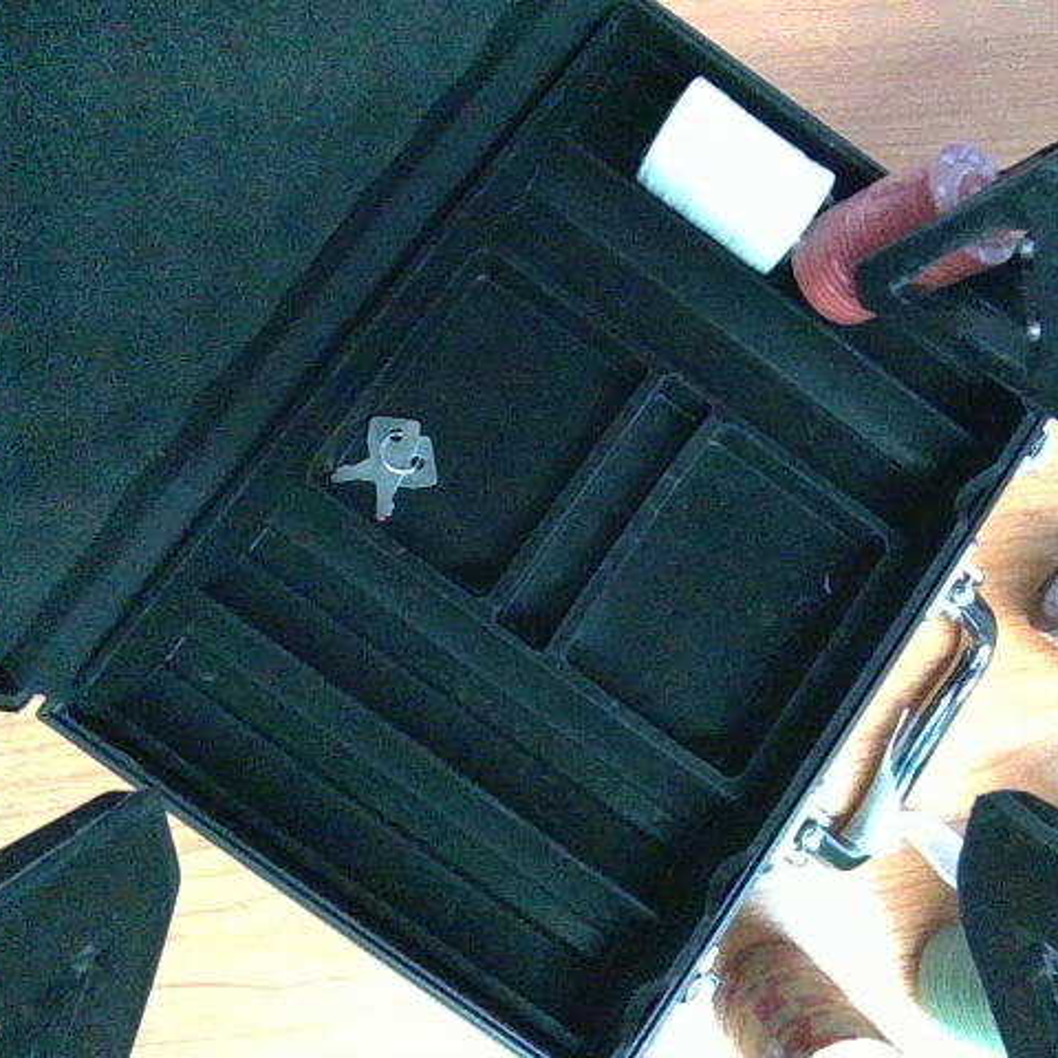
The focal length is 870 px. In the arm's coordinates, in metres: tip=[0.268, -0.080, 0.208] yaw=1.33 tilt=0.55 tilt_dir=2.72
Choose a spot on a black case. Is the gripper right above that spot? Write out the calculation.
Black case: pixel (512, 726)
Going straight down, the gripper lands at: (505, 703)
Gap right in the image ≈ 0.002 m
Gap up in the image ≈ -0.008 m
Image right, in the arm's axes = (cos(yaw), sin(yaw)) = (cos(1.33), sin(1.33)) = (0.238, 0.971)
Image up, in the arm's axes = (-sin(yaw), cos(yaw)) = (-0.971, 0.238)
Move = gap right · image right + gap up · image up = 0.002 · (0.238, 0.971) + (-0.008) · (-0.971, 0.238) = (0.008, 0.000) m
Target = tip + move = (0.268, -0.080) + (0.008, 0.000) = (0.276, -0.080) m
Length of the move = √(0.008² + 0.000²) = 0.008 m
Lined up (within 0.02 m)? 0.008 < 0.02, so yes
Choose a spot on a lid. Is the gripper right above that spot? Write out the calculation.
Lid: pixel (106, 199)
Going straight down, the gripper lands at: (505, 703)
Gap right in the image ≈ -0.096 m
Gap up in the image ≈ 0.122 m
Image right, in the arm's axes = (cos(yaw), sin(yaw)) = (cos(1.33), sin(1.33)) = (0.238, 0.971)
Image up, in the arm's axes = (-sin(yaw), cos(yaw)) = (-0.971, 0.238)
Move = gap right · image right + gap up · image up = -0.096 · (0.238, 0.971) + 0.122 · (-0.971, 0.238) = (-0.141, -0.064) m
Target = tip + move = (0.268, -0.080) + (-0.141, -0.064) = (0.127, -0.144) m
Length of the move = √((-0.141)² + (-0.064)²) = 0.155 m
Lined up (within 0.02 m)? 0.155 ≥ 0.02, so no
